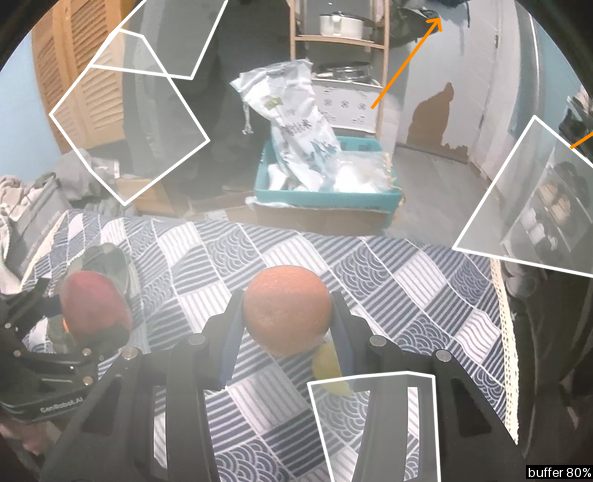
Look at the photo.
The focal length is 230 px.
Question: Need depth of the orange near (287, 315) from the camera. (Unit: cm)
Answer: ~9.4 centimetres

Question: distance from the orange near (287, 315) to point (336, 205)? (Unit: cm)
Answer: ~45.3 centimetres

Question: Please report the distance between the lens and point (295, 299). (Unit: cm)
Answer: ~9.7 centimetres

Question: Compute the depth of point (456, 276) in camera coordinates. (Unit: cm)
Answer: ~31.4 centimetres

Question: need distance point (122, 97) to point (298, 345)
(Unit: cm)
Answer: ~90.4 centimetres

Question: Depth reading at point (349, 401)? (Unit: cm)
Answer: ~22.9 centimetres

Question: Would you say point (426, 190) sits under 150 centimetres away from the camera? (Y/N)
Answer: Y

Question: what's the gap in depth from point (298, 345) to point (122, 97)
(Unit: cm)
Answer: ~42.8 centimetres

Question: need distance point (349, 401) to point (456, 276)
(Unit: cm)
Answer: ~27.0 centimetres

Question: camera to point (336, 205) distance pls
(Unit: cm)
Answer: ~51.8 centimetres

